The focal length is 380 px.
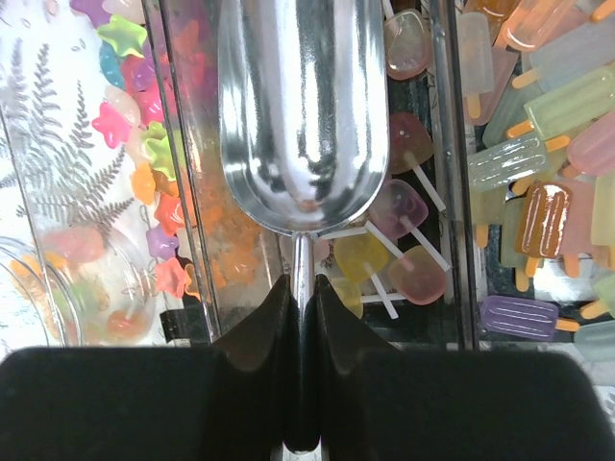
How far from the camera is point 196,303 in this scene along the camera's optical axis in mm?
200

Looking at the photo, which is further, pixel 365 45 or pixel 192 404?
pixel 365 45

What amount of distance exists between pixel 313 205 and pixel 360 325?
0.142ft

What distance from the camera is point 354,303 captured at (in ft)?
0.570

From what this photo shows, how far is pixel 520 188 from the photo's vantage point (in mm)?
141

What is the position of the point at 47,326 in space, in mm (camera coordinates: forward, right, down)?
(249, -173, 61)

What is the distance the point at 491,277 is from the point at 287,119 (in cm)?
10.2

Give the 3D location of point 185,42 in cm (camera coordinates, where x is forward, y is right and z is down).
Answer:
(16.5, -5.4, -8.5)

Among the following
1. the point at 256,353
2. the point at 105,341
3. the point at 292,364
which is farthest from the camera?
the point at 105,341

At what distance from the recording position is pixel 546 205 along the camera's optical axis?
13.5 cm

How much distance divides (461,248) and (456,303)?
0.079 ft

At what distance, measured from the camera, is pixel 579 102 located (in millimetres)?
124

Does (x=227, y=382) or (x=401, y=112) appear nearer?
(x=227, y=382)

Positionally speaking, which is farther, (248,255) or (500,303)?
(248,255)

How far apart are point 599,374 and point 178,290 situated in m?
0.194

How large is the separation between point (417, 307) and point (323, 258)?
4.7cm

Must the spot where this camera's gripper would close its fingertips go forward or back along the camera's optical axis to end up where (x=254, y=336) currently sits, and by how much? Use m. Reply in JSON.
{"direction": "back", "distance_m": 0.063}

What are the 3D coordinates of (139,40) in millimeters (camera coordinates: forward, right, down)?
(183, -82, -95)

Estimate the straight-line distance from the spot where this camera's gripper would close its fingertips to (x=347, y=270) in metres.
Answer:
0.030

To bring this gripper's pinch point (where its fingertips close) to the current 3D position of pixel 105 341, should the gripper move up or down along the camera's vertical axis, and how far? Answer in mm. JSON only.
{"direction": "down", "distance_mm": 47}

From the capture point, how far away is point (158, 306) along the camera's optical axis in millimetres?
214

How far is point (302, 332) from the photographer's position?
0.105m

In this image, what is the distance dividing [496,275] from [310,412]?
0.096 meters

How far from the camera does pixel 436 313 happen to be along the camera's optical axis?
16.1 cm

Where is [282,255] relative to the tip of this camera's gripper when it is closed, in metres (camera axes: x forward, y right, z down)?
(0.028, -0.011, -0.009)

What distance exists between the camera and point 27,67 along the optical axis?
8.30 inches

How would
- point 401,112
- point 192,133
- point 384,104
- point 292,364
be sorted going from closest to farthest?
point 292,364, point 384,104, point 401,112, point 192,133
